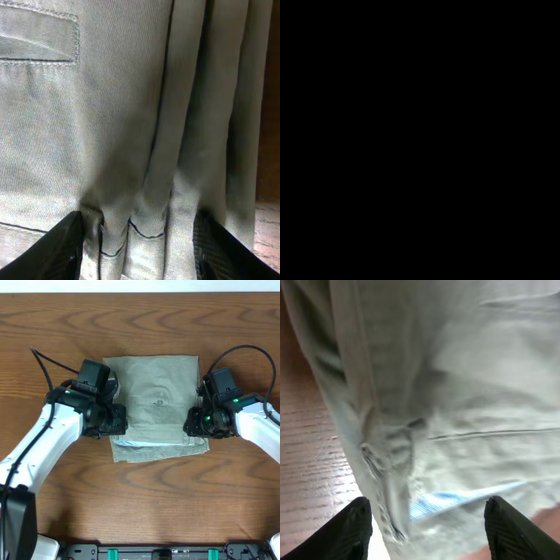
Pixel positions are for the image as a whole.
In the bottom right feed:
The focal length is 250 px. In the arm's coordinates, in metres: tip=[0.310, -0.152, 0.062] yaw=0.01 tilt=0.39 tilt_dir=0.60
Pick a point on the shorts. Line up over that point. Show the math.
Shorts: pixel (505, 397)
Going straight down, the gripper lands at: (391, 447)
Gap right in the image ≈ 0.071 m
Gap up in the image ≈ 0.032 m
Image right, in the arm's axes = (cos(yaw), sin(yaw)) = (cos(0.01), sin(0.01)) = (1.000, 0.010)
Image up, in the arm's axes = (-sin(yaw), cos(yaw)) = (-0.010, 1.000)
Move = gap right × image right + gap up × image up = 0.071 × (1.000, 0.010) + 0.032 × (-0.010, 1.000) = (0.071, 0.033) m
Target = tip + move = (0.310, -0.152) + (0.071, 0.033) = (0.381, -0.119) m
Length of the move = √(0.071² + 0.033²) = 0.078 m
Lined up before moving (within 0.02 m)? 0.078 ≥ 0.02, so no
